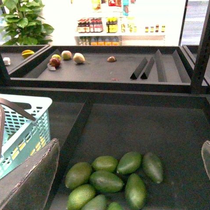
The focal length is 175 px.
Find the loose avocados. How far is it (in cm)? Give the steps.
Pixel: (107, 179)
Edges: (90, 176), (122, 188)
Span in the image = √((122 − 90)² + (188 − 176)²) = 34 px
Physical span ≈ 9.6 cm
Depth = focal length × physical span ÷ span in the image = 175 × 9.6 ÷ 34 = 49.4 cm
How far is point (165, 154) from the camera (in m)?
0.603
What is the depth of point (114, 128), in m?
0.728
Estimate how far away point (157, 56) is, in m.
1.401
